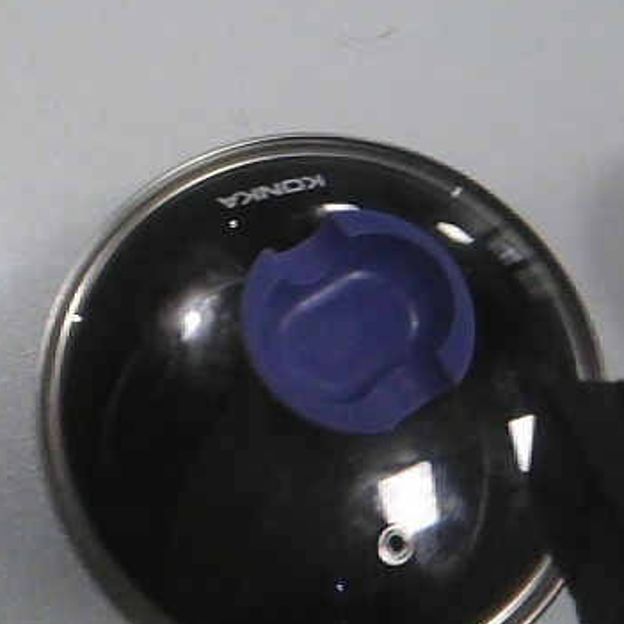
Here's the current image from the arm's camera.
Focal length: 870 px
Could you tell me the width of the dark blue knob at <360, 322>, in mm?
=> It measures about 61 mm.
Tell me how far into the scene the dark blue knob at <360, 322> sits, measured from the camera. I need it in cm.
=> 23.3 cm, roughly.
